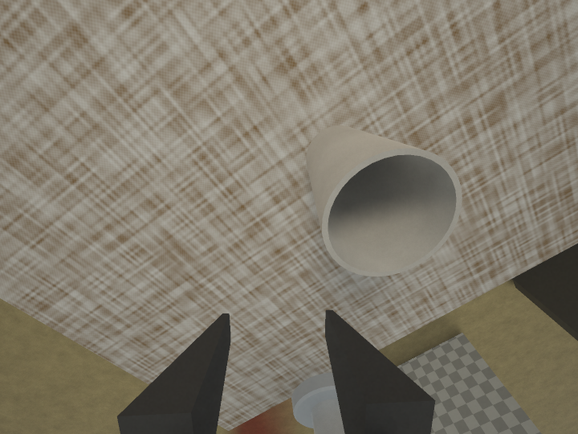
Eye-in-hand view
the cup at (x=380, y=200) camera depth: 8.4 inches.
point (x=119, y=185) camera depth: 9.3 inches.
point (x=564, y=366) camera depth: 71.0 inches.
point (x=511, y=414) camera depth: 47.4 inches.
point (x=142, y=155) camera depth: 8.9 inches.
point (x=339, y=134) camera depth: 7.8 inches.
